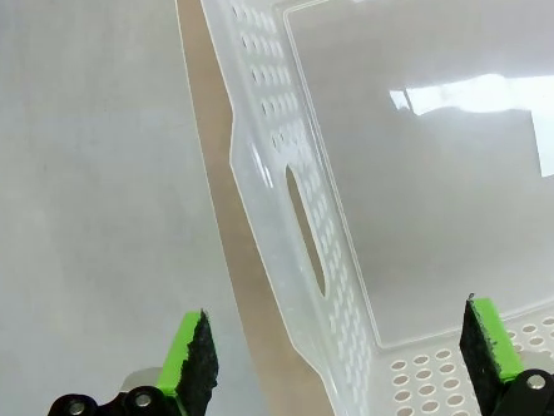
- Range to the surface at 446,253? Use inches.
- 8.5 inches.
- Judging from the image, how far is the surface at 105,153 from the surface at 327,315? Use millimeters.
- 1108 millimeters.
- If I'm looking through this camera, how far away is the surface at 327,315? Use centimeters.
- 17.0 centimeters.
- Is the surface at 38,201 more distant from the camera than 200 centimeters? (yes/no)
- No.
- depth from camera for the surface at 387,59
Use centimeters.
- 19.7 centimeters.
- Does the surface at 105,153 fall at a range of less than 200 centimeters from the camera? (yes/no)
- Yes.
